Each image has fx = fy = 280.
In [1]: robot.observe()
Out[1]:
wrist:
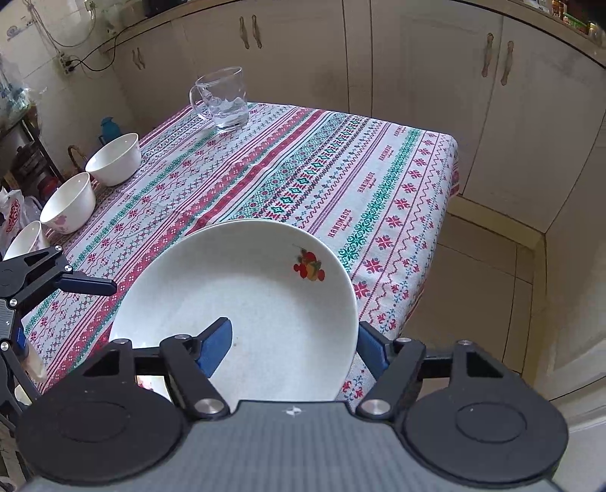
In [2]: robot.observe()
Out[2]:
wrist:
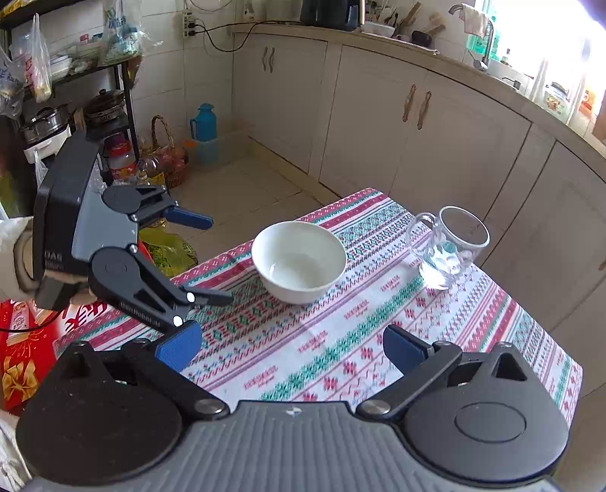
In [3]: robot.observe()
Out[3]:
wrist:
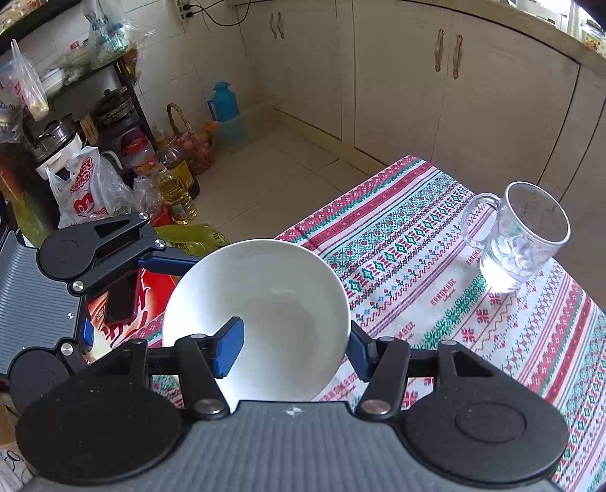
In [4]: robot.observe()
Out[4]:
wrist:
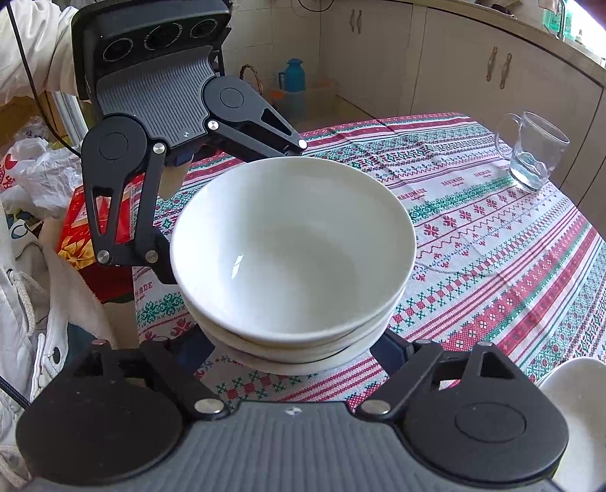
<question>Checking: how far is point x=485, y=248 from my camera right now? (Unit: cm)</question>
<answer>Somewhere near 22.9 centimeters.</answer>
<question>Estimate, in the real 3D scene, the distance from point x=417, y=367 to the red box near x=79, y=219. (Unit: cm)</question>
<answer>Straight line: 64.4 centimeters.</answer>
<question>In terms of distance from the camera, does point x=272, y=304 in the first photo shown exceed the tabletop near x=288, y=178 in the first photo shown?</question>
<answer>No.</answer>
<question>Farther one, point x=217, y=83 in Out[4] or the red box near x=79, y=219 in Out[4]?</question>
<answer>My answer is the red box near x=79, y=219 in Out[4].</answer>
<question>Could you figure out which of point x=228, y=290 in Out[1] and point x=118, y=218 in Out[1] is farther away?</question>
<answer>Point x=118, y=218 in Out[1], it's more distant.</answer>
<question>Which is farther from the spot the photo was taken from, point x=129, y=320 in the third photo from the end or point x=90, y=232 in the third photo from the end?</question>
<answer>The more distant is point x=129, y=320 in the third photo from the end.</answer>
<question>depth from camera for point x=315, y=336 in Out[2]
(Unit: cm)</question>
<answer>About 31.1 centimeters from the camera.</answer>
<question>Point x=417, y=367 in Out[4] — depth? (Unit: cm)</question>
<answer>7.4 centimeters, roughly.</answer>
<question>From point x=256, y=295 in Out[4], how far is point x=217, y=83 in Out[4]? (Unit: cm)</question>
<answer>That's roughly 14.7 centimeters.</answer>
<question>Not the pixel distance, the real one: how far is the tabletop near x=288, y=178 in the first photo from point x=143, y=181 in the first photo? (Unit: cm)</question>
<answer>~23.9 centimeters</answer>
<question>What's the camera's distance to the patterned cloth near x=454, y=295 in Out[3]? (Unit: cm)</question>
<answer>The depth is 25.5 centimeters.</answer>
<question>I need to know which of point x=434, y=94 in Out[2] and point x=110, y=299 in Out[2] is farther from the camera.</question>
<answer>My answer is point x=434, y=94 in Out[2].</answer>
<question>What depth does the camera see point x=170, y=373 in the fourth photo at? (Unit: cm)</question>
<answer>It's 6.9 centimeters away.</answer>
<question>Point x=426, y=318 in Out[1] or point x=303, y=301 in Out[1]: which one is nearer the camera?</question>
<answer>Point x=303, y=301 in Out[1], it seems.</answer>
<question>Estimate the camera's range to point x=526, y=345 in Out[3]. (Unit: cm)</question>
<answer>Close to 20.6 centimeters.</answer>
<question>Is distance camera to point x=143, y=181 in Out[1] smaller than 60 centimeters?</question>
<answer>Yes.</answer>
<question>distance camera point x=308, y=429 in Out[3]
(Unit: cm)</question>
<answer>It's 5.0 centimeters away.</answer>
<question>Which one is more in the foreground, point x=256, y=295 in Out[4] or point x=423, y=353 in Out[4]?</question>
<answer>Going with point x=423, y=353 in Out[4].</answer>
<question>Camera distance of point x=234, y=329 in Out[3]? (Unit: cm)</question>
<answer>Approximately 12.0 centimeters.</answer>
